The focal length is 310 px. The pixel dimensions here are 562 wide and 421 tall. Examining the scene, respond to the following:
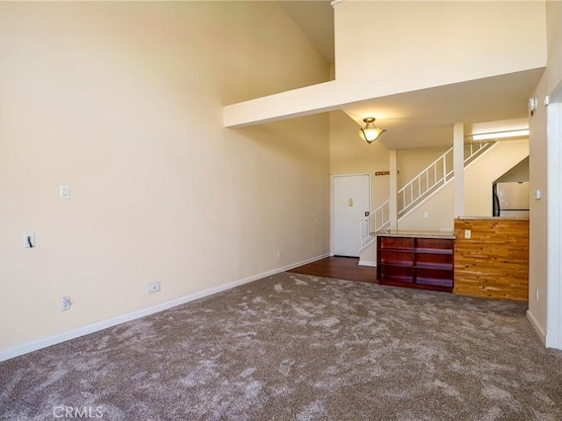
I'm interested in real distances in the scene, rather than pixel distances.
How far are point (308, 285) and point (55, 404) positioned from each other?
346 centimetres

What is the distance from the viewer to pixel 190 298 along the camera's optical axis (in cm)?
405

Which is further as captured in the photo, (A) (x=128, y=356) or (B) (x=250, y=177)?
(B) (x=250, y=177)

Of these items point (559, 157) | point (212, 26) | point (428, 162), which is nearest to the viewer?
point (559, 157)

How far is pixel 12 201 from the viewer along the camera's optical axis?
8.35 ft

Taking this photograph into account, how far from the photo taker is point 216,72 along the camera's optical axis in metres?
4.52

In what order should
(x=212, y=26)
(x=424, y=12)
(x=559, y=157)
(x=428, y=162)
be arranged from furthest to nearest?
1. (x=428, y=162)
2. (x=212, y=26)
3. (x=424, y=12)
4. (x=559, y=157)

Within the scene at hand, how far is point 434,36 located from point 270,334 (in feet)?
11.1

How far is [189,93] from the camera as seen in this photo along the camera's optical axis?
4.09m

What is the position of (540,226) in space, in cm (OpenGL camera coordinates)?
(239, -15, -283)

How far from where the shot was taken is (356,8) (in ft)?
11.8

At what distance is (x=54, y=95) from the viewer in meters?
2.79

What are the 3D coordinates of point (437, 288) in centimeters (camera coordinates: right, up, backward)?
(230, -114, -451)

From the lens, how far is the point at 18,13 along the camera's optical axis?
2.56m

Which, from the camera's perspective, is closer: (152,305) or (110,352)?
(110,352)

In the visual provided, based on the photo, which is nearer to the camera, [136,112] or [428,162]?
[136,112]

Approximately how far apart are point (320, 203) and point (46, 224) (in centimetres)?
558

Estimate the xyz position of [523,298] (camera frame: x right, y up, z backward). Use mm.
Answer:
(3168, -1156, -4015)

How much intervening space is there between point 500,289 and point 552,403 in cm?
265

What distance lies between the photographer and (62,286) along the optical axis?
112 inches

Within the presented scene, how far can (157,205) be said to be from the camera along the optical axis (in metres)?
3.67

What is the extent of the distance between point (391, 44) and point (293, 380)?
336cm

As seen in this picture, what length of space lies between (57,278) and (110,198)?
90 centimetres
